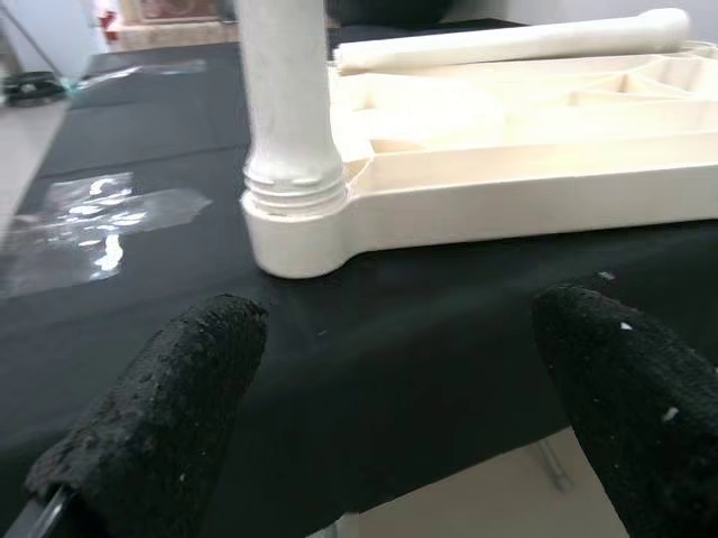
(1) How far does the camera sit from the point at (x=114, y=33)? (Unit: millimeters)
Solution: 840
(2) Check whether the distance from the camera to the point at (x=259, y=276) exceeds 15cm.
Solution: Yes.
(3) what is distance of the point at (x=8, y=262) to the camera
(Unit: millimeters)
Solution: 225
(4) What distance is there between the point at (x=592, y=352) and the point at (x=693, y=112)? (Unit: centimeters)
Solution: 30.0
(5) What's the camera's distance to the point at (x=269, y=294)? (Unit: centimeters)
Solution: 19.9
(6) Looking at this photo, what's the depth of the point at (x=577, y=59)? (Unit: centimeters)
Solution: 38.2
